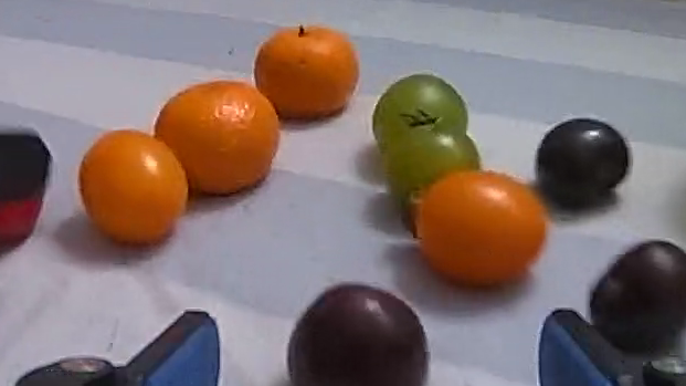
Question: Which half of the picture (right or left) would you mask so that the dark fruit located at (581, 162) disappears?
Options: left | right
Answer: right

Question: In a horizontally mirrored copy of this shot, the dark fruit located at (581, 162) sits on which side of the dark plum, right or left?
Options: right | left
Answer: left

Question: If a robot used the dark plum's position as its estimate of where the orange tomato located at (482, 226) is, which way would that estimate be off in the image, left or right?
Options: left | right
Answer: left

